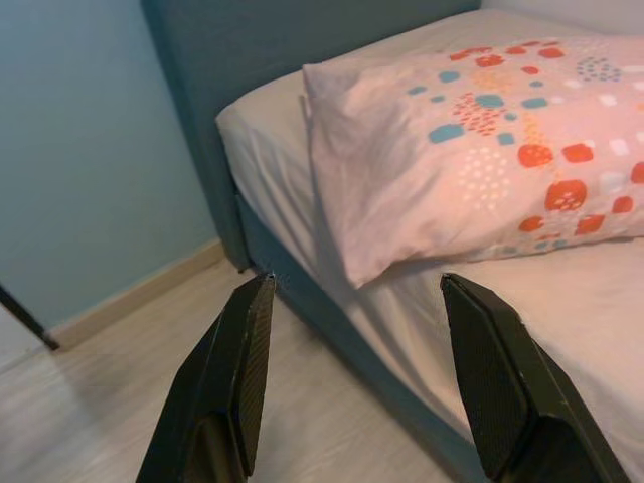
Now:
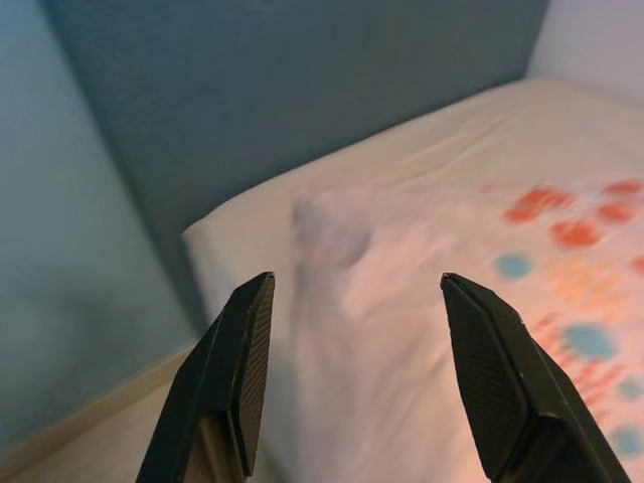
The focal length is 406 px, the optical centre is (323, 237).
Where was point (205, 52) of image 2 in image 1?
out of view
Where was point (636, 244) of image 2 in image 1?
[532, 59]
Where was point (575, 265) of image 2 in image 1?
[493, 70]
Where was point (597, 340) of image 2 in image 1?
[502, 98]
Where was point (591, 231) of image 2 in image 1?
[506, 57]
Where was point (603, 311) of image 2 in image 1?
[507, 87]
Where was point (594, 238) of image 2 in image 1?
[507, 59]
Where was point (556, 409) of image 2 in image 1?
on the gripper
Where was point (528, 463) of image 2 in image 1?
on the gripper
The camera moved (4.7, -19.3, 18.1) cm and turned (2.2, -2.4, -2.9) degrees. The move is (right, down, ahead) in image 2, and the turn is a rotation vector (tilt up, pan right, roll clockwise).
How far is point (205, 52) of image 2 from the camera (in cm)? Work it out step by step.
Match in image 1: out of view, so can't triangulate
Depth ≈ 45.8 cm
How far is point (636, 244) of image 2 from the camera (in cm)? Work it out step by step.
Match in image 1: (532, 59)
Lens distortion: small
With the camera's turn undone = (532, 59) rotated by (-2.2, 2.4, 2.9) degrees = (559, 85)
Parallax in y = 85 − 244 = -159 px
Pixels from centre = 85 − 237 = -152 px
Depth = (focal length × move down − pixels from centre × move ahead) / parallax = (406 × (-19.3) − (-152) × 18.1) / (-159) = (-7835.8 − (-2751.2)) / (-159) = -5084.6 / (-159) = 32.0 cm
